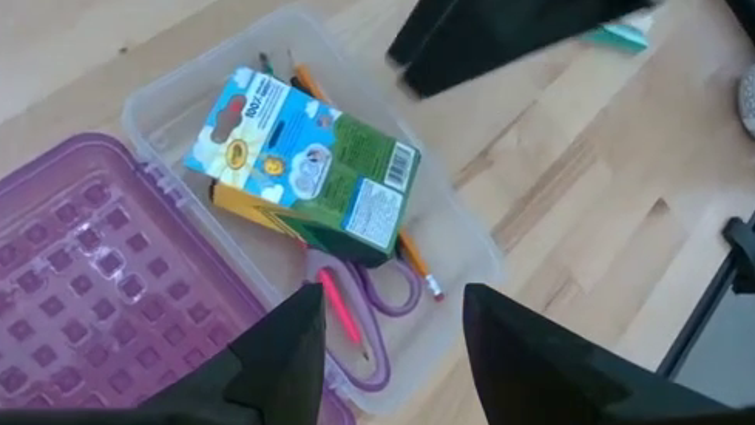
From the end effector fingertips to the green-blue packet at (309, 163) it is 166 mm.
